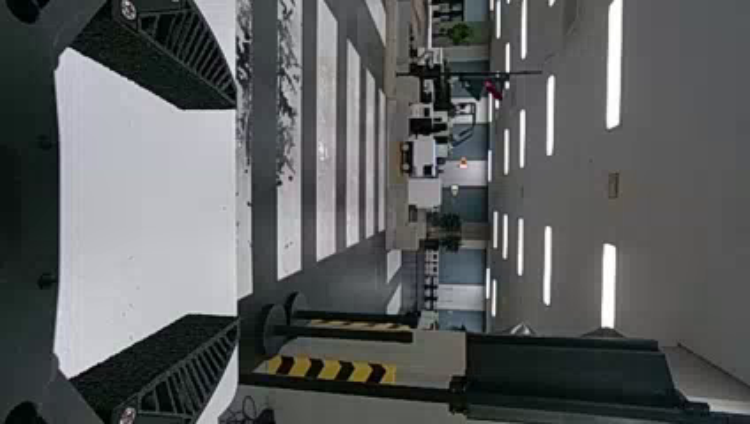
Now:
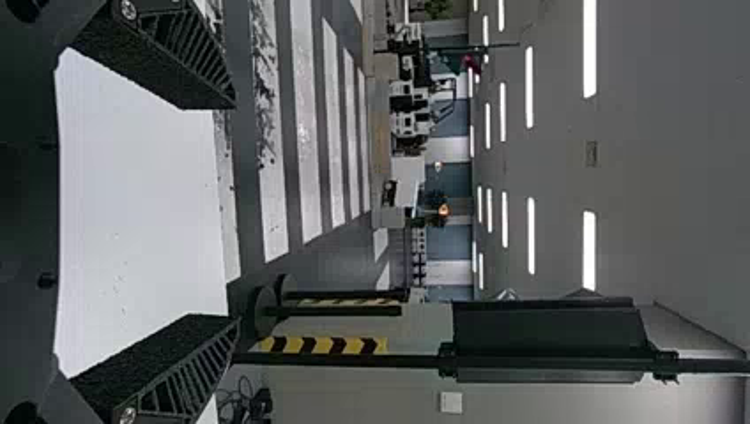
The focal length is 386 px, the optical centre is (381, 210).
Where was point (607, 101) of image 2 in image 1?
[629, 134]
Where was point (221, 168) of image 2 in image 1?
[240, 183]
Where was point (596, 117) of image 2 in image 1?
[619, 148]
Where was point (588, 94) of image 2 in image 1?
[610, 125]
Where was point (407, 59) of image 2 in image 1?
[428, 82]
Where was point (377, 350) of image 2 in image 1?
[384, 379]
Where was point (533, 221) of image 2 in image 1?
[550, 250]
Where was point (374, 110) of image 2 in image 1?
[393, 131]
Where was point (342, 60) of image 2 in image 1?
[364, 82]
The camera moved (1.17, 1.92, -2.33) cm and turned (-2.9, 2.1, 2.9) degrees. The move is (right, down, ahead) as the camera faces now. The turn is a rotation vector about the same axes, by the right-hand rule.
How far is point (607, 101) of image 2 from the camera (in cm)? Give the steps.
In image 1: (629, 134)
Lens distortion: small
With the camera's turn undone = (629, 134) rotated by (2.9, -2.1, -2.9) degrees = (608, 103)
Shift in y = 103 - 101 = 2 px, too small to triangulate
Estimated depth ≈ 346.3 cm
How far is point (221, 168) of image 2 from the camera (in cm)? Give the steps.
In image 1: (240, 183)
Lens distortion: small
With the camera's turn undone = (240, 183) rotated by (2.9, -2.1, -2.9) degrees = (221, 170)
Shift in y = 170 - 168 = 2 px, too small to triangulate
Estimated depth ≈ 204.1 cm
